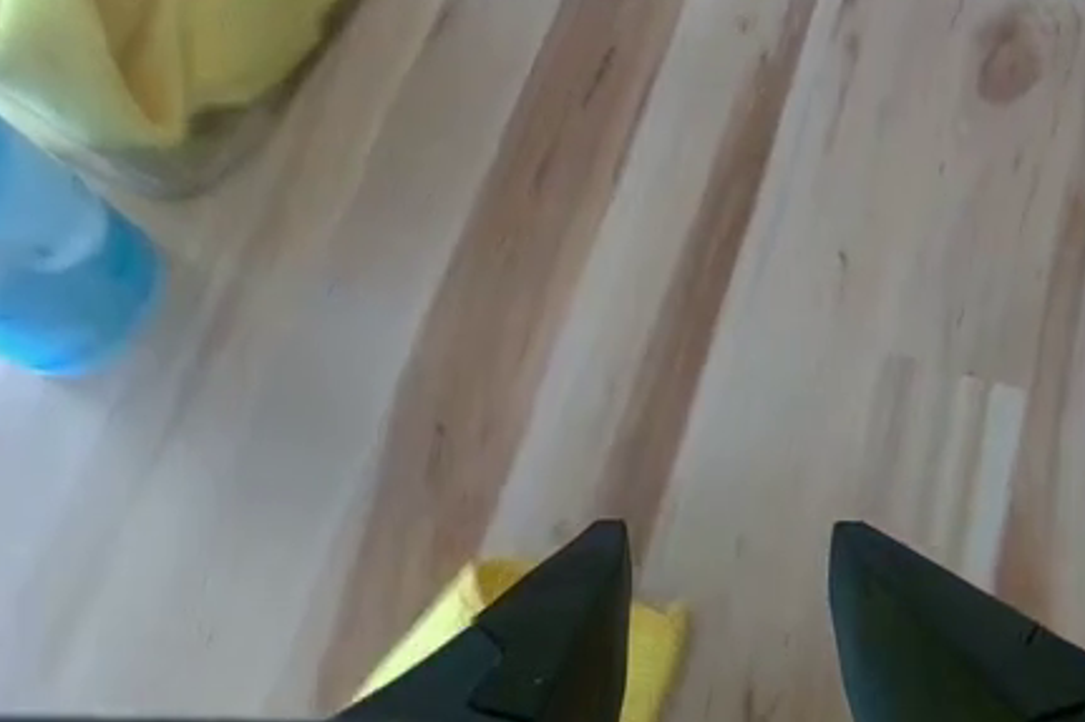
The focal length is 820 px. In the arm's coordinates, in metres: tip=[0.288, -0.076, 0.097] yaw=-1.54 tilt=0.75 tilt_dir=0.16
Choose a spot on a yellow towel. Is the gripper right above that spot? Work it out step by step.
Yellow towel: pixel (101, 49)
Going straight down, the gripper lands at: (754, 656)
Error right in the image ≈ -0.180 m
Error up in the image ≈ 0.165 m
Image right, in the arm's axes = (cos(yaw), sin(yaw)) = (cos(-1.54), sin(-1.54)) = (0.031, -1.000)
Image up, in the arm's axes = (-sin(yaw), cos(yaw)) = (1.000, 0.031)
Move = error right × image right + error up × image up = -0.180 × (0.031, -1.000) + 0.165 × (1.000, 0.031) = (0.159, 0.185) m
New position = tip + move = (0.288, -0.076) + (0.159, 0.185) = (0.447, 0.109) m
Length of the move = √(0.159² + 0.185²) = 0.244 m
Lined up (within 0.02 m)? 0.244 ≥ 0.02, so no
